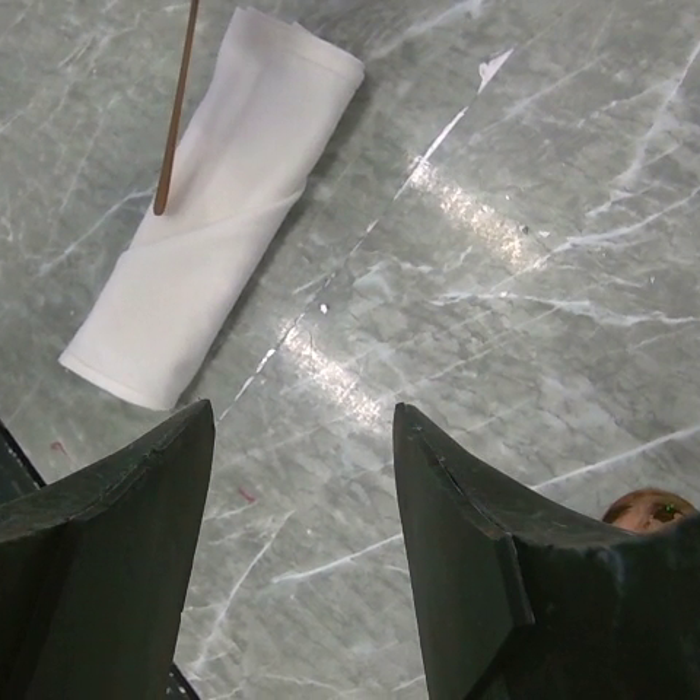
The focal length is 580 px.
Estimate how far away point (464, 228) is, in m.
0.315
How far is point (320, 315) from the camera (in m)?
0.350
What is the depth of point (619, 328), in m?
0.283
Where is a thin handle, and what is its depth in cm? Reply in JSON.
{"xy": [161, 185], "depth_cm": 35.7}
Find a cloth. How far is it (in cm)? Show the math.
Location: (282, 91)
Edges: (120, 397), (306, 30)
Apparent size = √((306 − 120)² + (397 − 30)²) = 411 px
Actual size ≈ 25.1 cm
Distance = focal length × actual size ÷ apparent size = 580 × 25.1 ÷ 411 = 35.4 cm
